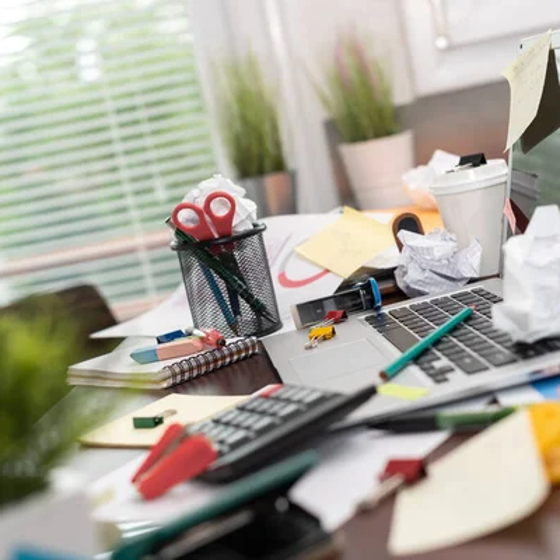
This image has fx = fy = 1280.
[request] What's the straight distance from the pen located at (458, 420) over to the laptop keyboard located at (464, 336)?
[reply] 16 centimetres
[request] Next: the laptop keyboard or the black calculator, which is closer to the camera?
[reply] the black calculator
